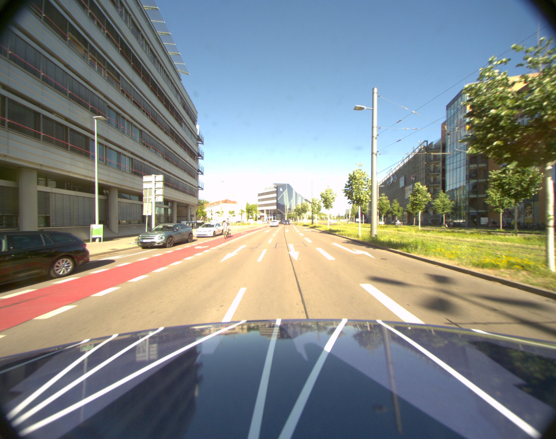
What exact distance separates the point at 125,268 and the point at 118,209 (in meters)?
13.7

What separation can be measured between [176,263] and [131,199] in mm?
16205

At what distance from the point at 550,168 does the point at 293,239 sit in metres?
13.5

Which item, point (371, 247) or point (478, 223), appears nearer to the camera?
point (371, 247)

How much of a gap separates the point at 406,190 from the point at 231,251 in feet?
251

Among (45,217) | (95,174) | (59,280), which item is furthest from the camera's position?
(95,174)

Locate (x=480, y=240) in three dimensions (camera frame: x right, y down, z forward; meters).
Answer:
(15.80, 1.45, 15.30)

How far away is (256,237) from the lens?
19.2 m

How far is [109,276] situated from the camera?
20.8 ft

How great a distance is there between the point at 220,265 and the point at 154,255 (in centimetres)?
491

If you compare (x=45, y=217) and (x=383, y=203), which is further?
(x=383, y=203)

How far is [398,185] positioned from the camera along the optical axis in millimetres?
79628

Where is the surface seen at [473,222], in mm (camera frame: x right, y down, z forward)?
(43307, 94, 43580)

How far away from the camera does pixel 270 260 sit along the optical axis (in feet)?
26.7

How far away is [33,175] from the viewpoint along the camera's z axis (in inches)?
412

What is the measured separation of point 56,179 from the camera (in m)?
12.4

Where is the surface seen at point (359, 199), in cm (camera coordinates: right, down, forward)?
(621, -177, 1516)

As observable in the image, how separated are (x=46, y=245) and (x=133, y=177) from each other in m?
14.9

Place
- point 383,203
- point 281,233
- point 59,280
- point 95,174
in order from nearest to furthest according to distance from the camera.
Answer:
point 59,280 < point 95,174 < point 281,233 < point 383,203

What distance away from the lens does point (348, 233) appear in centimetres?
1889

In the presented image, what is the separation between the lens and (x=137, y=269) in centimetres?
728

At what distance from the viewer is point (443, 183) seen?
184 ft

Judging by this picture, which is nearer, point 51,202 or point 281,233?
point 51,202
